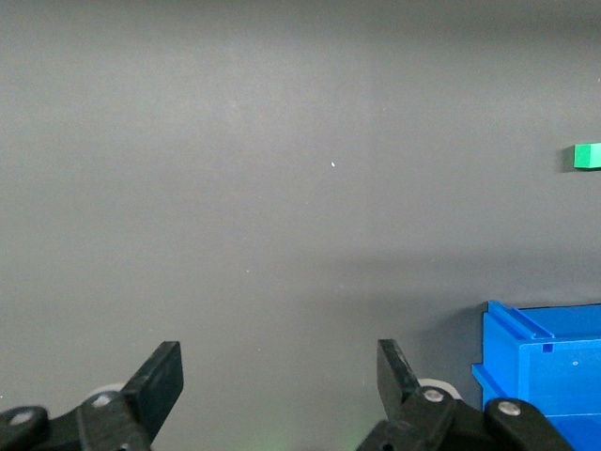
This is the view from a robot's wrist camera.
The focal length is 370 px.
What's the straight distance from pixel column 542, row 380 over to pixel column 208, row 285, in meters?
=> About 0.572 meters.
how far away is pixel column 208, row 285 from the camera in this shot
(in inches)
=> 24.5 inches from the camera.
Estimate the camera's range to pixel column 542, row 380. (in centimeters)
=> Pixel column 542, row 380 sits about 58.8 centimeters away.
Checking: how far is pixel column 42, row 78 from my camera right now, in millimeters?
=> Roughly 570 millimeters from the viewpoint.
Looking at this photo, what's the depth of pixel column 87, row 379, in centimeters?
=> Roughly 66.4 centimeters from the viewpoint.
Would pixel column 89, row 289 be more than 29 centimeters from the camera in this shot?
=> Yes
